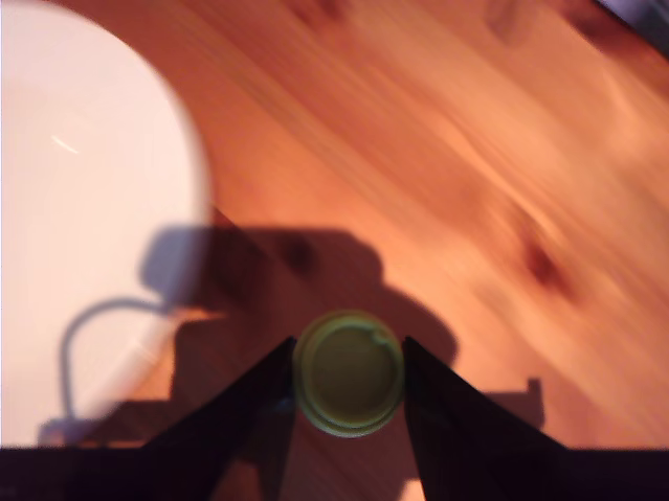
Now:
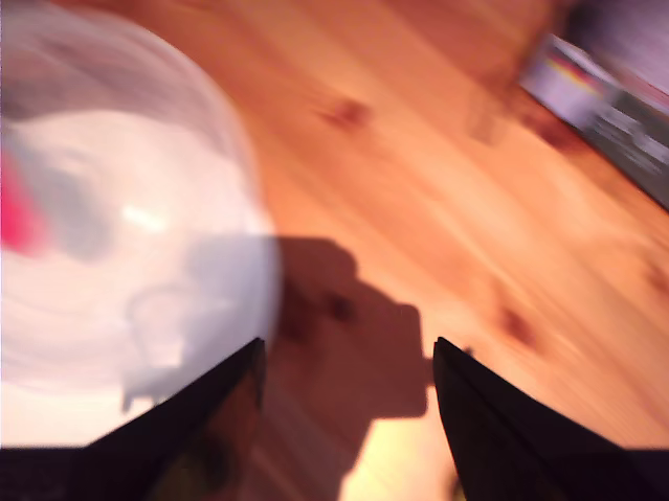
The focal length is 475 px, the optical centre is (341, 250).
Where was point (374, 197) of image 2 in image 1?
[348, 106]
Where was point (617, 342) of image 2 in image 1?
out of view
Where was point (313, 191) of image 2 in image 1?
[263, 101]
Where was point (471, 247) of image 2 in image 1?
[484, 170]
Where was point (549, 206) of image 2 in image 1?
[587, 113]
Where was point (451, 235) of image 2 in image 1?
[456, 155]
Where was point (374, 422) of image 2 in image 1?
hidden
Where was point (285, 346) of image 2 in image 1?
[227, 313]
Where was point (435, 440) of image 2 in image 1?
hidden
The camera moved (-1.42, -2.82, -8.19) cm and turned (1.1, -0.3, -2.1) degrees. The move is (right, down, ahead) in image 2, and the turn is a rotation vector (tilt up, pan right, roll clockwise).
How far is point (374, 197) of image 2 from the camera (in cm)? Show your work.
Match in image 1: (348, 106)
Lens distortion: small
Without the rotation = (348, 106) rotated by (-1.1, 0.3, 2.1) degrees = (356, 116)
Shift in y = 116 - 197 = -81 px
Pixels from centre = 116 - 250 = -134 px
Depth = (focal length * move down - pixels from centre * move ahead) / shift = (475 * (-2.82) - (-134) * (-8.19)) / (-81) = (-1339.5 - 1097.46) / (-81) = -2436.96 / (-81) = 30.1 cm
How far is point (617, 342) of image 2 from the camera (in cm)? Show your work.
Match in image 1: out of view, so can't triangulate
Depth by eye: about 29.2 cm
